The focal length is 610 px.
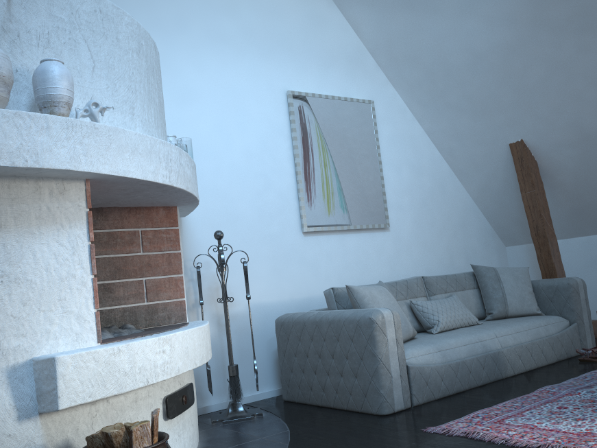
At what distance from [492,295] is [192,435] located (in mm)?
2785

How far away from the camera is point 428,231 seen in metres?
5.83

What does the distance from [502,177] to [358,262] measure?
5.79 ft

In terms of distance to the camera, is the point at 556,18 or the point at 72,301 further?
the point at 556,18

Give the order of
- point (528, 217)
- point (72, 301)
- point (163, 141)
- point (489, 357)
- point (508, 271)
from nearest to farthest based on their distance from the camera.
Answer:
point (72, 301) → point (163, 141) → point (489, 357) → point (508, 271) → point (528, 217)

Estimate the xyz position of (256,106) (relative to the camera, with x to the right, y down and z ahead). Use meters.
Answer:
(-0.34, -0.94, 4.88)

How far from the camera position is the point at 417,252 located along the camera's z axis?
570cm

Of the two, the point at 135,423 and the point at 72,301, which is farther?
the point at 72,301

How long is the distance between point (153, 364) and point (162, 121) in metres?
1.47

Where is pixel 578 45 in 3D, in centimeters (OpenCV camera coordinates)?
(212, -135, 453)

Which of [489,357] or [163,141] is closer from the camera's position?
[163,141]

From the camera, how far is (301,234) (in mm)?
4956

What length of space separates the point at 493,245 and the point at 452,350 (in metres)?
2.67

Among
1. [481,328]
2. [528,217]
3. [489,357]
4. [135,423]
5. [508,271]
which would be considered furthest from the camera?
[528,217]

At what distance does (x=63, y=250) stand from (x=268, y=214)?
237 cm

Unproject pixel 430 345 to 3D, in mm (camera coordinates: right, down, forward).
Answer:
(858, 791, 3948)

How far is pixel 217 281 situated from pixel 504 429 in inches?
89.8

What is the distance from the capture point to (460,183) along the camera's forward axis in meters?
6.22

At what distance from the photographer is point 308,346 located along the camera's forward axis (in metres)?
4.06

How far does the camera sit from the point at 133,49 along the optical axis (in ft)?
10.4

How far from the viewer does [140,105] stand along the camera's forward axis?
317cm

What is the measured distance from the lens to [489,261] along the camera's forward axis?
20.7ft

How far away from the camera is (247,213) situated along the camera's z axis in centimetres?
469
